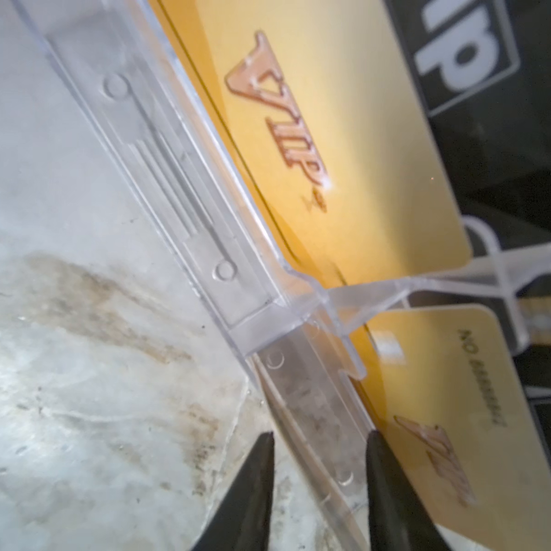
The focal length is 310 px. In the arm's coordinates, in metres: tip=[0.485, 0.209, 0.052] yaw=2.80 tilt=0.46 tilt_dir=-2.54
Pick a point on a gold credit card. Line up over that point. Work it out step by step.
Gold credit card: pixel (297, 70)
Going straight down, the gripper lands at: (296, 401)
Error right in the image ≈ -0.011 m
Error up in the image ≈ 0.088 m
Image right, in the arm's axes = (cos(yaw), sin(yaw)) = (cos(2.80), sin(2.80)) = (-0.942, 0.335)
Image up, in the arm's axes = (-sin(yaw), cos(yaw)) = (-0.335, -0.942)
Move = error right * image right + error up * image up = -0.011 * (-0.942, 0.335) + 0.088 * (-0.335, -0.942) = (-0.019, -0.087) m
New position = tip + move = (0.485, 0.209) + (-0.019, -0.087) = (0.466, 0.122) m
Length of the move = sqrt((-0.019)^2 + (-0.087)^2) = 0.089 m
Lined up before the move (within 0.02 m)? 0.089 >= 0.02, so no
